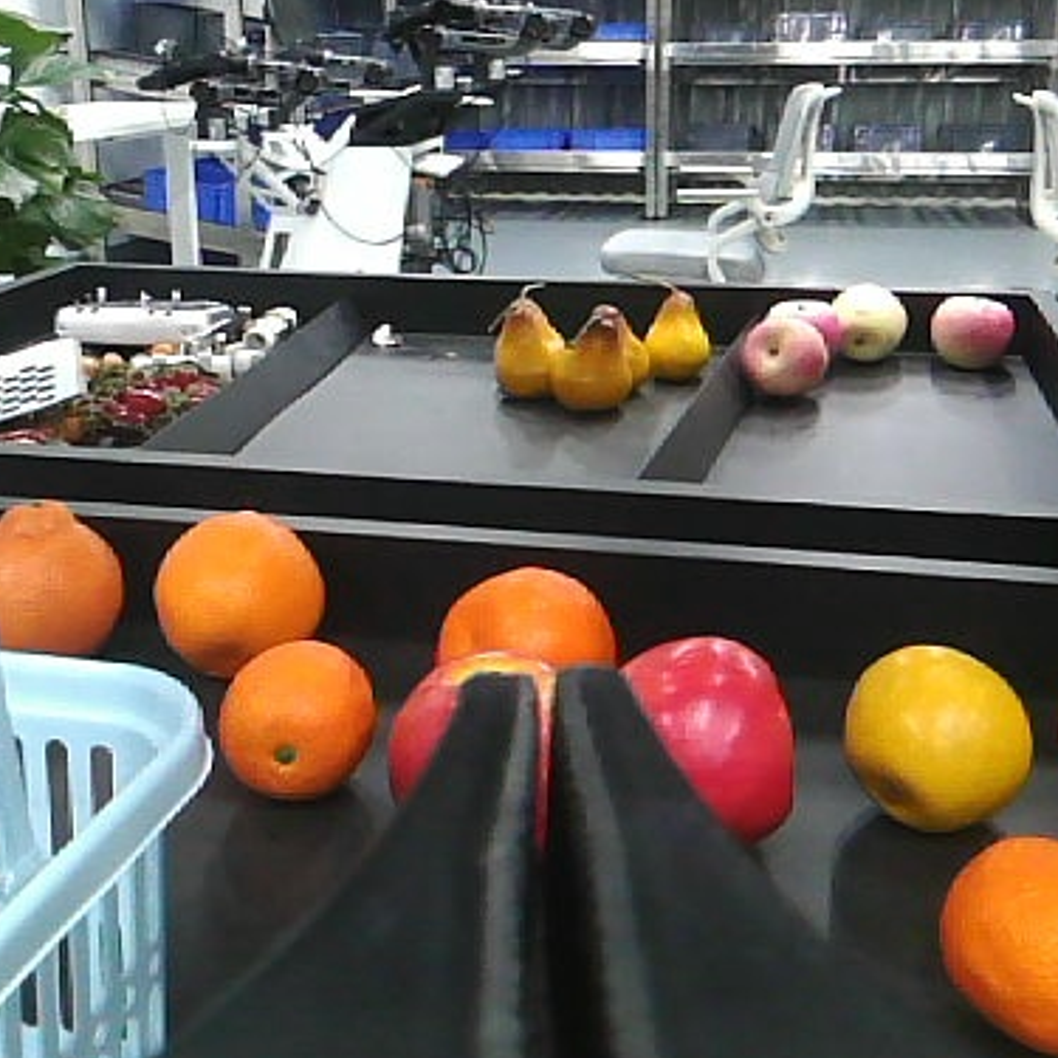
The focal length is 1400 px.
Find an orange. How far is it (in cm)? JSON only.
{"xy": [1053, 949], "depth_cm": 48.3}
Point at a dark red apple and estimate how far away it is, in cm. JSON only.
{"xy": [706, 692], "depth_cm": 59.9}
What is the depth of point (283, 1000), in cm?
7.0
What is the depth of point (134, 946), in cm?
41.7
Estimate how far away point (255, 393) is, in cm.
129.4
